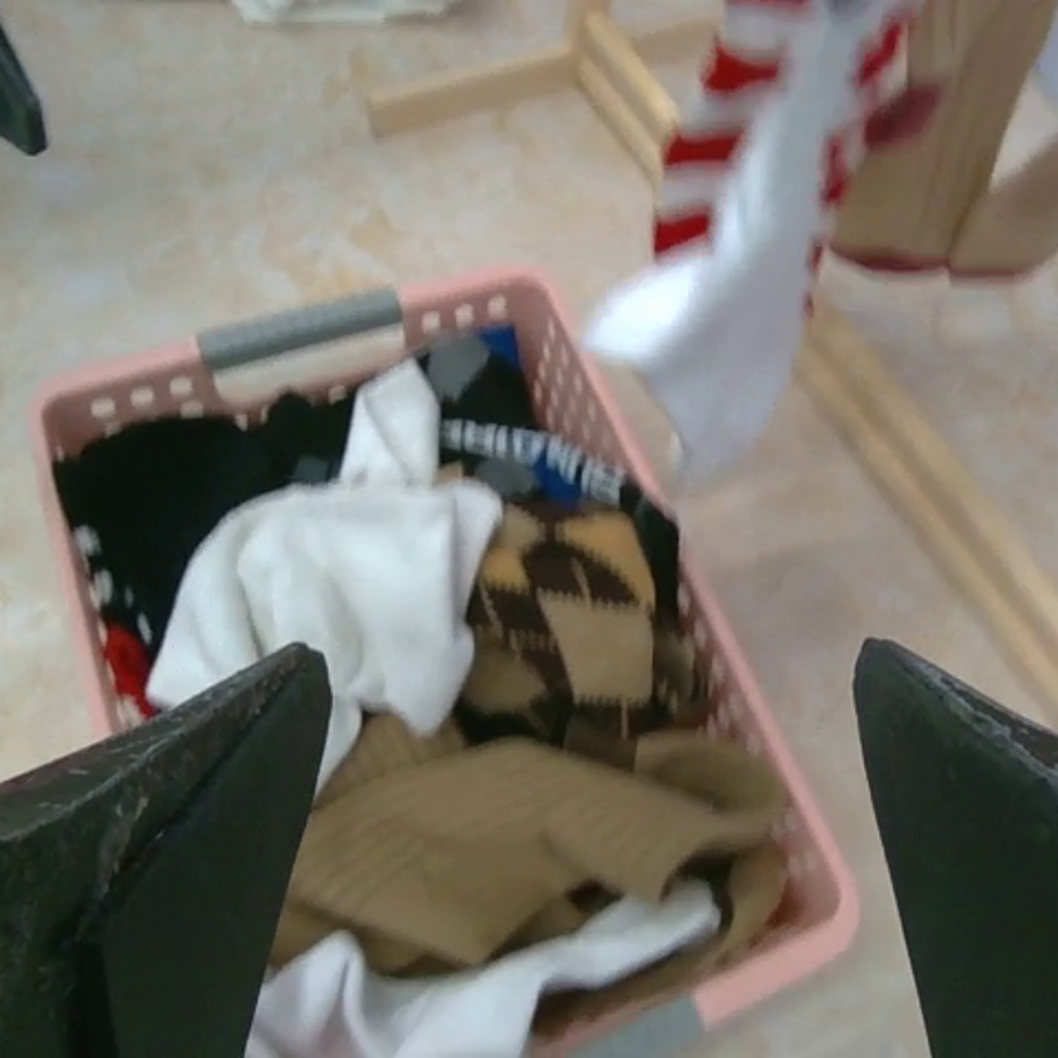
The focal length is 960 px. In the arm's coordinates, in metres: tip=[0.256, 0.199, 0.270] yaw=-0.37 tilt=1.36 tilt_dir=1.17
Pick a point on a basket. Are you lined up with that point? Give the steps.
Basket: pixel (159, 384)
Going straight down, the gripper lands at: (506, 869)
Gap right in the image: about -0.145 m
Gap up in the image: about 0.173 m
Image right, in the arm's axes = (cos(yaw), sin(yaw)) = (cos(-0.37), sin(-0.37)) = (0.932, -0.362)
Image up, in the arm's axes = (-sin(yaw), cos(yaw)) = (0.362, 0.932)
Move = gap right * image right + gap up * image up = -0.145 * (0.932, -0.362) + 0.173 * (0.362, 0.932) = (-0.073, 0.214) m
Goal = tip + move = (0.256, 0.199) + (-0.073, 0.214) = (0.183, 0.413) m
Length of the move = sqrt((-0.073)^2 + 0.214^2) = 0.226 m
Lined up (within 0.02 m)? 0.226 >= 0.02, so no
